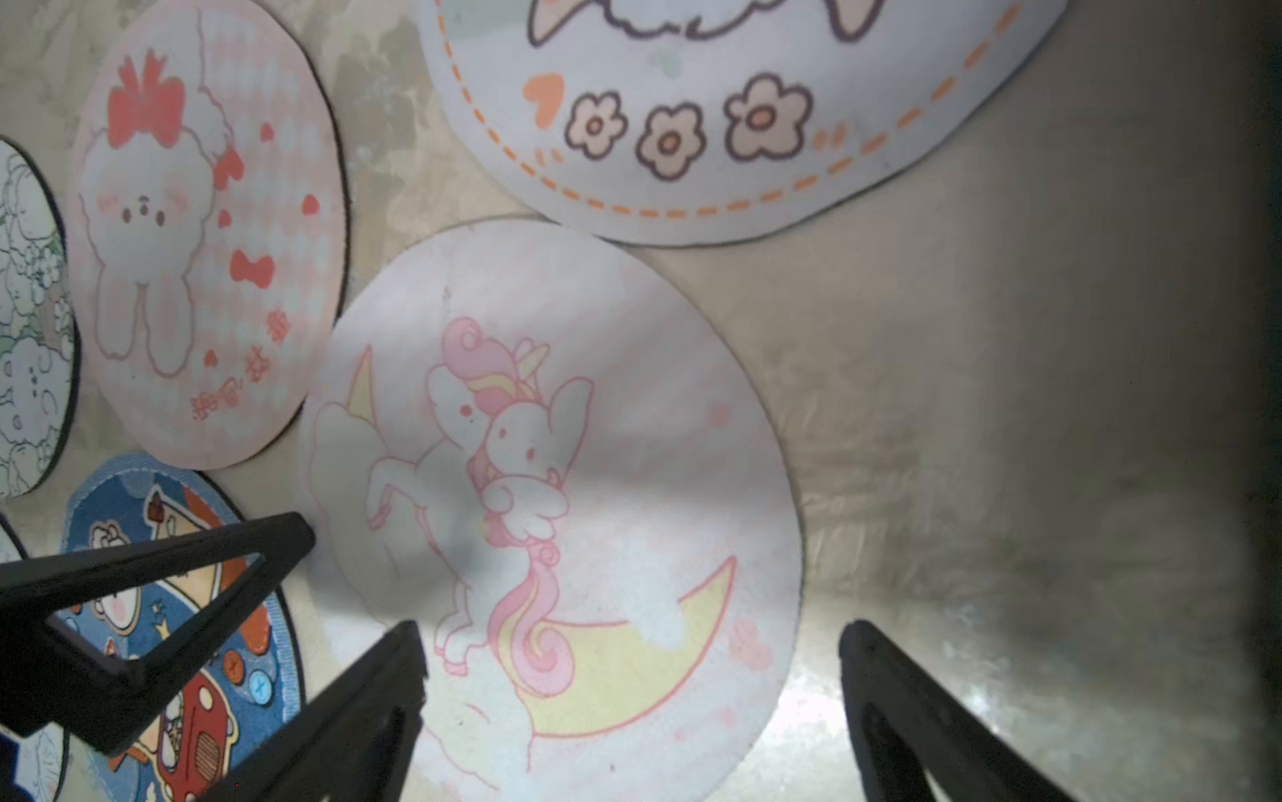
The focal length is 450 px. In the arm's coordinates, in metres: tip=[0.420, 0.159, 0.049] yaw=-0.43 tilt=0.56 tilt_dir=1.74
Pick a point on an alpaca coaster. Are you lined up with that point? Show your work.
Alpaca coaster: at (692, 121)
Spot straight below the gripper: (676, 588)
Offset right in the picture ≈ 0.004 m
Offset up in the picture ≈ 0.118 m
Picture right, in the arm's axes = (cos(yaw), sin(yaw)) = (cos(-0.43), sin(-0.43)) = (0.909, -0.417)
Picture up, in the arm's axes = (-sin(yaw), cos(yaw)) = (0.417, 0.909)
Move = offset right × picture right + offset up × picture up = 0.004 × (0.909, -0.417) + 0.118 × (0.417, 0.909) = (0.053, 0.106) m
New position = tip + move = (0.420, 0.159) + (0.053, 0.106) = (0.473, 0.265) m
Distance to move = √(0.053² + 0.106²) = 0.119 m
Lined up (within 0.02 m)? 0.119 ≥ 0.02, so no
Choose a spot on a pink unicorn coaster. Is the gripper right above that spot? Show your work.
Pink unicorn coaster: at (545, 499)
Spot straight below the gripper: (676, 588)
Offset right in the picture ≈ -0.042 m
Offset up in the picture ≈ 0.020 m
Picture right, in the arm's axes = (cos(yaw), sin(yaw)) = (cos(-0.43), sin(-0.43)) = (0.909, -0.417)
Picture up, in the arm's axes = (-sin(yaw), cos(yaw)) = (0.417, 0.909)
Move = offset right × picture right + offset up × picture up = -0.042 × (0.909, -0.417) + 0.020 × (0.417, 0.909) = (-0.030, 0.036) m
New position = tip + move = (0.420, 0.159) + (-0.030, 0.036) = (0.390, 0.195) m
Distance to move = √((-0.030)² + 0.036²) = 0.047 m
Lined up (within 0.02 m)? 0.047 ≥ 0.02, so no
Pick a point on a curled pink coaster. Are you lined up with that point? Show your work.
Curled pink coaster: at (207, 210)
Spot straight below the gripper: (676, 588)
Offset right in the picture ≈ -0.194 m
Offset up in the picture ≈ 0.118 m
Picture right, in the arm's axes = (cos(yaw), sin(yaw)) = (cos(-0.43), sin(-0.43)) = (0.909, -0.417)
Picture up, in the arm's axes = (-sin(yaw), cos(yaw)) = (0.417, 0.909)
Move = offset right × picture right + offset up × picture up = -0.194 × (0.909, -0.417) + 0.118 × (0.417, 0.909) = (-0.127, 0.188) m
New position = tip + move = (0.420, 0.159) + (-0.127, 0.188) = (0.293, 0.347) m
Distance to move = √((-0.127)² + 0.188²) = 0.227 m
Lined up (within 0.02 m)? 0.227 ≥ 0.02, so no
